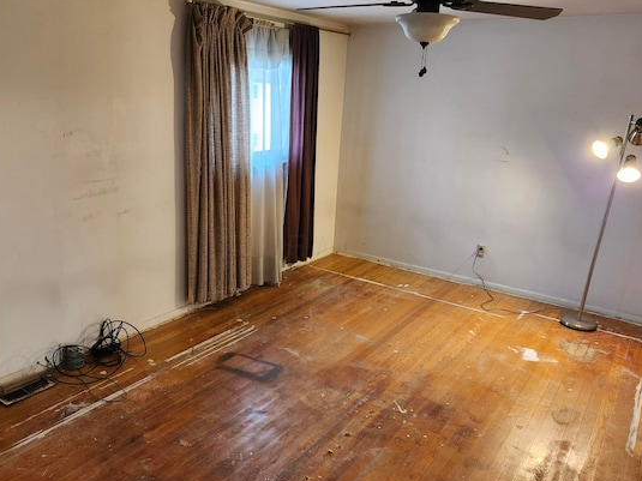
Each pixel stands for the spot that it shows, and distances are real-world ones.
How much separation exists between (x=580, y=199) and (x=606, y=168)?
0.31m

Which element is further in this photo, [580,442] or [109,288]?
[109,288]

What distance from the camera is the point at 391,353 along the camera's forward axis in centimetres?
355

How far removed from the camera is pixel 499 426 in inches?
111

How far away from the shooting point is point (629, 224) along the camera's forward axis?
4.16 metres

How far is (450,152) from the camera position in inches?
191

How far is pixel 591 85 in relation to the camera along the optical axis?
13.5 feet

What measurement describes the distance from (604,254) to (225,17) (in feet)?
11.5

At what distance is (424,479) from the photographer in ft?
7.87

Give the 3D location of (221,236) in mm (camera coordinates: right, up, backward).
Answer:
(-761, 27, -3869)

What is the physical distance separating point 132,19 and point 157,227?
4.39 feet

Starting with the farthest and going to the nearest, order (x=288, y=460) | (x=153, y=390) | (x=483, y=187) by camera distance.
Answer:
(x=483, y=187), (x=153, y=390), (x=288, y=460)

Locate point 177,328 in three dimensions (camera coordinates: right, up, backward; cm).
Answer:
(-106, -64, -369)

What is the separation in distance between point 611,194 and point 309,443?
9.63 ft

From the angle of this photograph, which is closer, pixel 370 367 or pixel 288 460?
pixel 288 460

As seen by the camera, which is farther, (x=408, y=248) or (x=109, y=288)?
(x=408, y=248)

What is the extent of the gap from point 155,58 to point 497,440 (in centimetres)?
305

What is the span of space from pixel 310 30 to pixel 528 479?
3693 mm

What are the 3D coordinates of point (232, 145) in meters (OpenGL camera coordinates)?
(-0.67, 0.71, -3.81)

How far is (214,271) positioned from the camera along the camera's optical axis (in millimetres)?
3891

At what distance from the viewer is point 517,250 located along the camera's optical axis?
468 centimetres

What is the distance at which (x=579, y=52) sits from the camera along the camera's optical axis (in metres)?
4.12

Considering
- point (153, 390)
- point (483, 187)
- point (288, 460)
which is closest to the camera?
point (288, 460)
